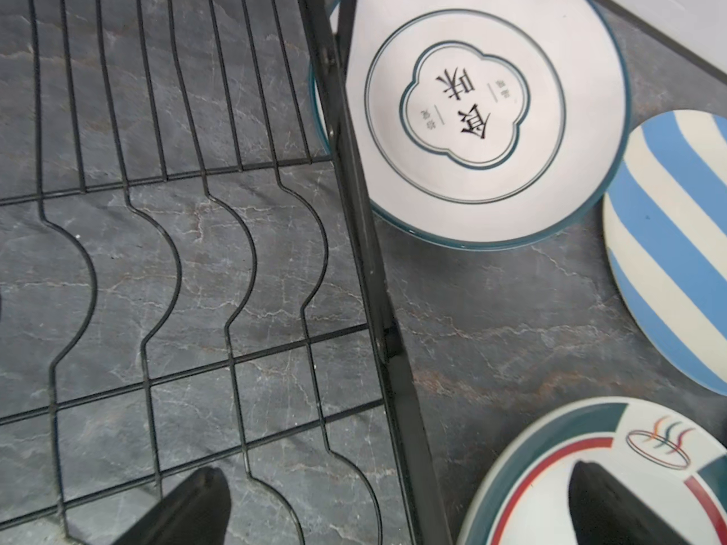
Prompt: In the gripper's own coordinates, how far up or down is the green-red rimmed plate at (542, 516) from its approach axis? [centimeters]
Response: down: 12.2

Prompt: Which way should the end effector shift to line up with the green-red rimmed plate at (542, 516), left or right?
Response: right

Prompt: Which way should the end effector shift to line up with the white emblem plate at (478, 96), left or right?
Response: right

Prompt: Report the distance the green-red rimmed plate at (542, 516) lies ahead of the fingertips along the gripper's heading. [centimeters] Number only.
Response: 6.9

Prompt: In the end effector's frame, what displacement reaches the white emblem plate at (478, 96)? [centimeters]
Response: right: 5.3, up: 7.1, forward: 22.3

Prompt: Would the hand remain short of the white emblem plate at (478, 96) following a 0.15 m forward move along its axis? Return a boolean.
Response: True

